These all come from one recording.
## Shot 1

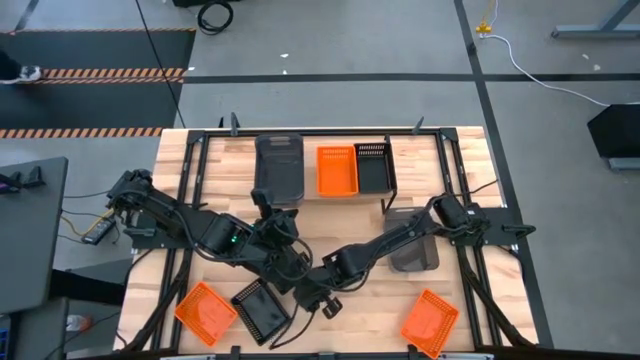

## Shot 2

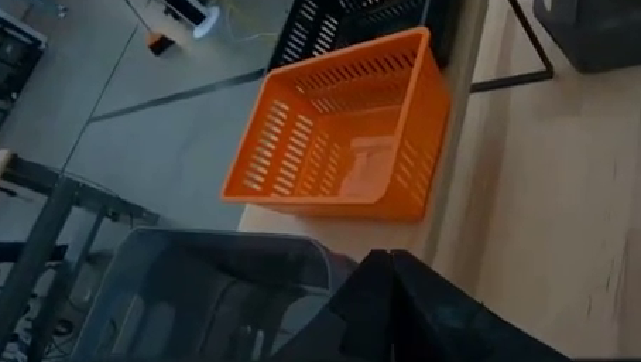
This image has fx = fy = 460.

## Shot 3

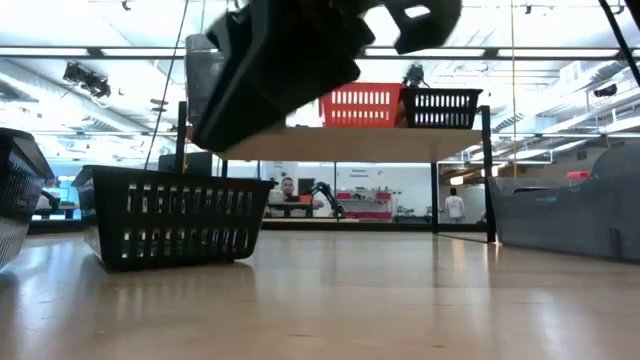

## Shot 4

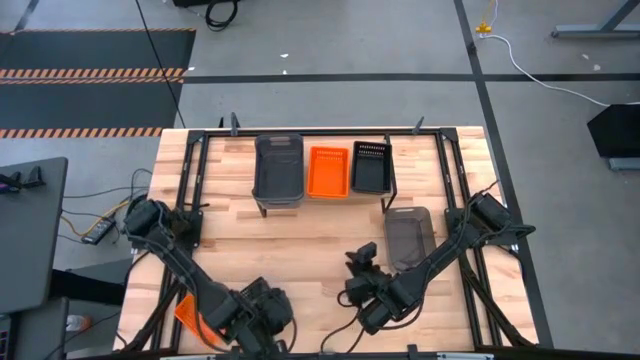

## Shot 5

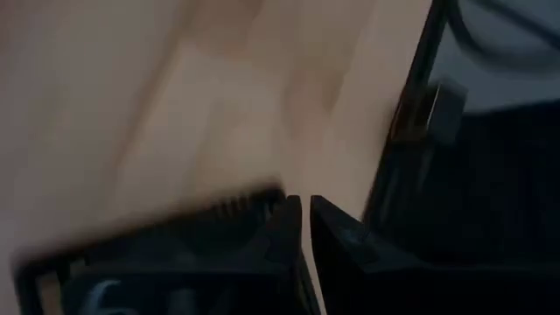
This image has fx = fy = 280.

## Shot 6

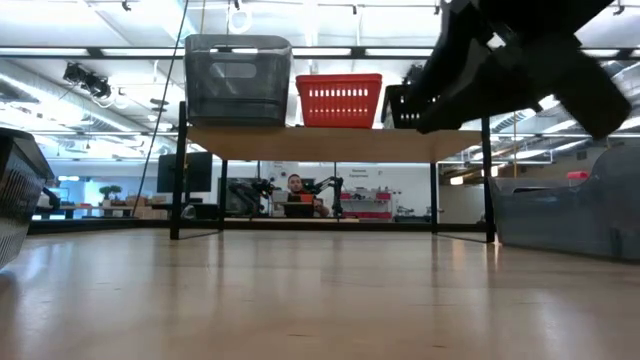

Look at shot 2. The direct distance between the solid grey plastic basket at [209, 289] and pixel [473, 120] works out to 31.0 centimetres.
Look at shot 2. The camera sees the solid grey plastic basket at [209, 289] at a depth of 33.1 centimetres.
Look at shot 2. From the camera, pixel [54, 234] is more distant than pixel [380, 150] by 207.2 centimetres.
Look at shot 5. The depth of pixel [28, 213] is 20.7 centimetres.
